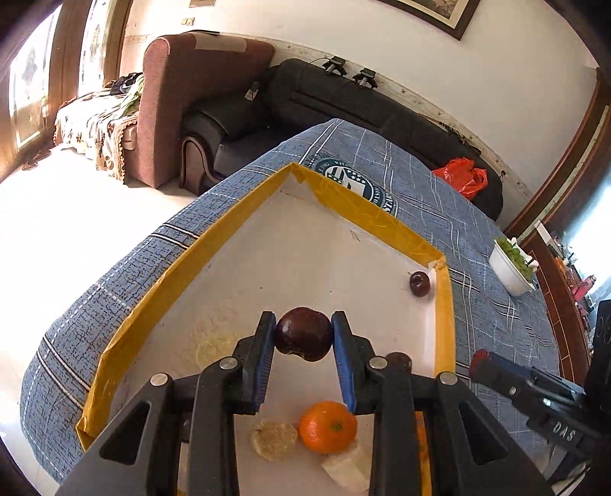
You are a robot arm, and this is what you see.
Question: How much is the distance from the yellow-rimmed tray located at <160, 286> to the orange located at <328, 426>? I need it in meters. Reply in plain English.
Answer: Taking depth into account, the yellow-rimmed tray located at <160, 286> and the orange located at <328, 426> are 0.130 meters apart.

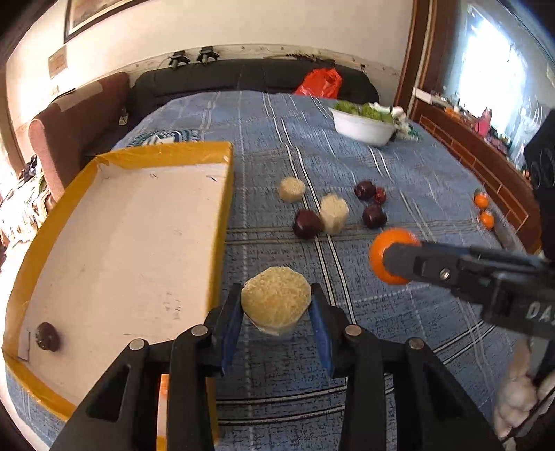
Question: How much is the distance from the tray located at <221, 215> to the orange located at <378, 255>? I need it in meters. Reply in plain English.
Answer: Taking depth into account, the tray located at <221, 215> and the orange located at <378, 255> are 0.126 meters apart.

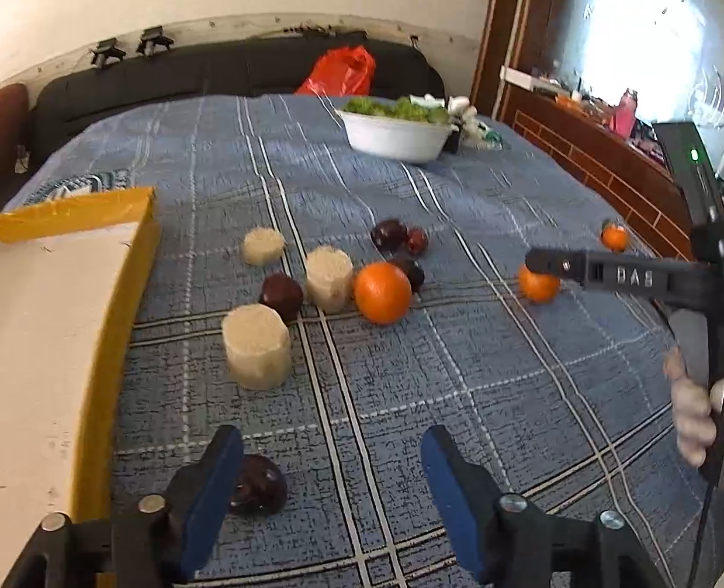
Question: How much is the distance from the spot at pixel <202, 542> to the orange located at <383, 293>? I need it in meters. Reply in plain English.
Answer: Taking depth into account, the spot at pixel <202, 542> and the orange located at <383, 293> are 0.166 meters apart.

